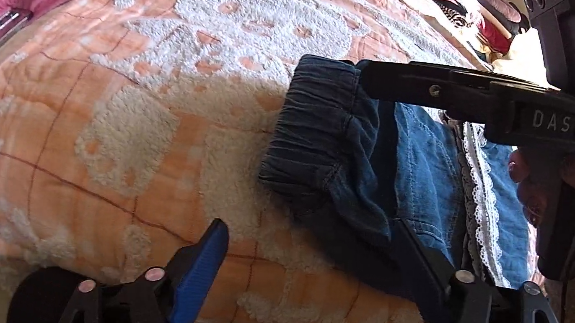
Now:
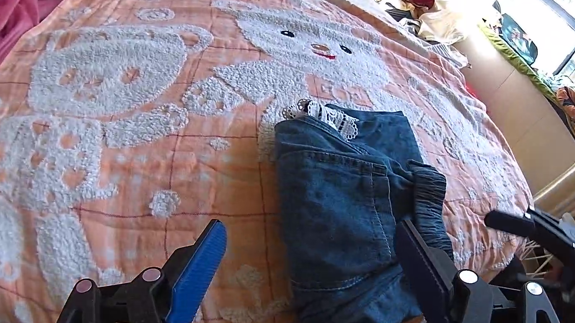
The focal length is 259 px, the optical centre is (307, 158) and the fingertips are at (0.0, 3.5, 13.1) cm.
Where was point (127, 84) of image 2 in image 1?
[301, 38]
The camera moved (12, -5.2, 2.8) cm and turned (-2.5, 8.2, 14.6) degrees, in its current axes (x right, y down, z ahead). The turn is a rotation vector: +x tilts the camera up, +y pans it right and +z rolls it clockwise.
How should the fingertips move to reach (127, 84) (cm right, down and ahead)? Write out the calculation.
In image 1: (301, 38)
Lens distortion: too large to triangulate
Depth ≈ 22.4 cm
Right of the camera ≈ -19.7 cm
Down from the camera ≈ -8.1 cm
Offset = (right, down, depth) - fingertips = (-19.7, -8.1, 22.4) - (0.0, 3.5, 13.1) = (-19.7, -11.6, 9.3) cm
Between the fingers? no
